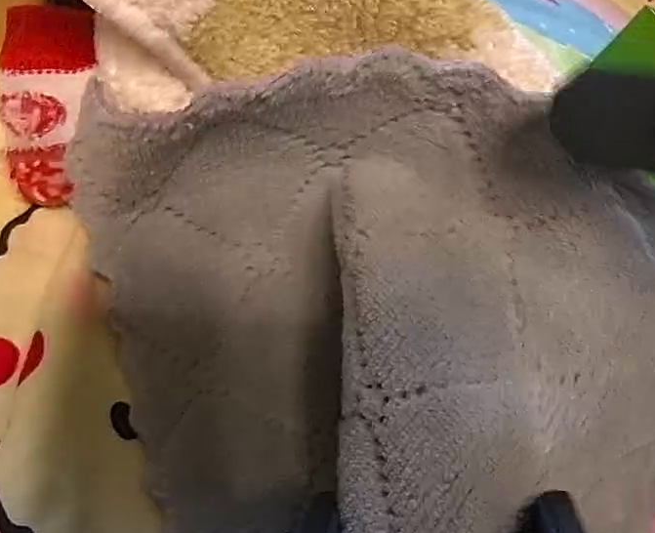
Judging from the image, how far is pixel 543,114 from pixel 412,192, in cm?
3.1 centimeters
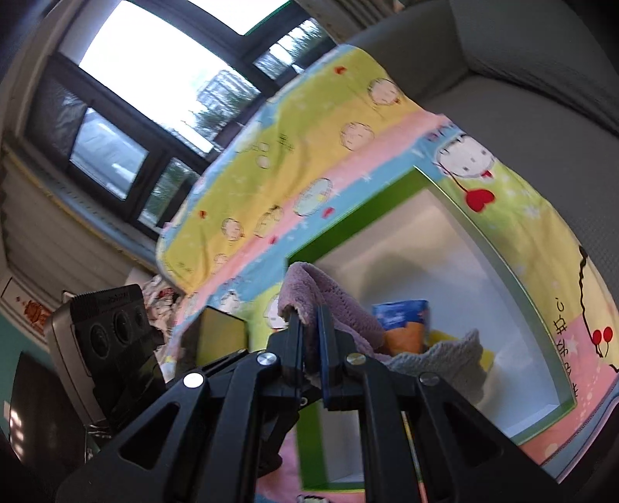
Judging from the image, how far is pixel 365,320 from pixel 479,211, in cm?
20.1 centimeters
